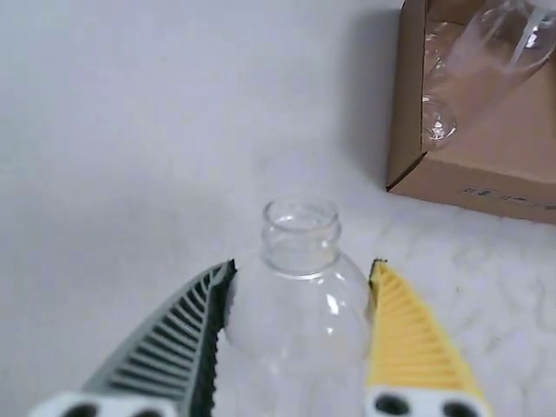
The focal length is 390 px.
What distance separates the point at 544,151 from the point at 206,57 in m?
0.240

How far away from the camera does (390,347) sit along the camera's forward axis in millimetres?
93

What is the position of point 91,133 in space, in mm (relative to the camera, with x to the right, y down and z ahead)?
(-117, -48, 246)

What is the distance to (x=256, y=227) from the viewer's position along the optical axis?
234 mm

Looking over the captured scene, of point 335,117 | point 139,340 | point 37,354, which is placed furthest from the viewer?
point 335,117

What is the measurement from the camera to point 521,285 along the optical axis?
0.234 meters

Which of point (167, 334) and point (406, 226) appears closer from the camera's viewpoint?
point (167, 334)

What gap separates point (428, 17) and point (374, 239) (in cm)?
17.7

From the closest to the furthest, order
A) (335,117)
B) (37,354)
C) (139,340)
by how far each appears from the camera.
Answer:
1. (139,340)
2. (37,354)
3. (335,117)

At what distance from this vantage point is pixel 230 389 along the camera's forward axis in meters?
0.203

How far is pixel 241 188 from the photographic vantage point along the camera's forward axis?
0.241 m

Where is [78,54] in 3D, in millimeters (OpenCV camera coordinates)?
(-135, -105, 265)

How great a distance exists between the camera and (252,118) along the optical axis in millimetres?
259

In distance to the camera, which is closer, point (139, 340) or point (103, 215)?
point (139, 340)

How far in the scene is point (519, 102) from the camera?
281mm

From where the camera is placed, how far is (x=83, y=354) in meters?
0.204

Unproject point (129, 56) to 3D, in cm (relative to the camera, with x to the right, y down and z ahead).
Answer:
(-10.2, -10.5, 26.8)

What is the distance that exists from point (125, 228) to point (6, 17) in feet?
0.592

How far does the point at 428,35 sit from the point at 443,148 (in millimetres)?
91

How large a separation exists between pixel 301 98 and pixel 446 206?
118 millimetres

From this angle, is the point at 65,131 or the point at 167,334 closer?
the point at 167,334

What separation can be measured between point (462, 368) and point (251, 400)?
0.146m

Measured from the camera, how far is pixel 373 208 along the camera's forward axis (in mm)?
243
